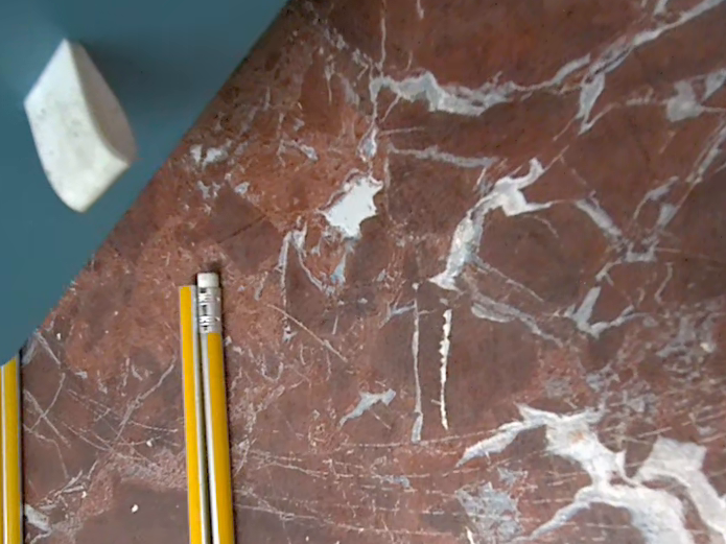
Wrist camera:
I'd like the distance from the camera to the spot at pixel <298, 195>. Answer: 23.5cm
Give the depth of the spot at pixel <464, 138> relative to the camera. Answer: 20.3cm
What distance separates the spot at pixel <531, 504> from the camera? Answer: 18.4cm
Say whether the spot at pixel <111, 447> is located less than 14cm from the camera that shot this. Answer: no
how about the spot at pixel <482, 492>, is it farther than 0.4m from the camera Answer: no
